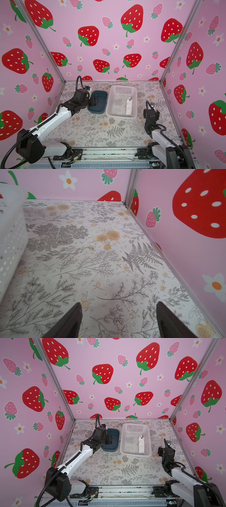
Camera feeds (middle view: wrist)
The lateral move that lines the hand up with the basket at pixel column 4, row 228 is 16.0 cm left.
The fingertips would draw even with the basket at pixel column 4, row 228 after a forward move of 7.7 cm.
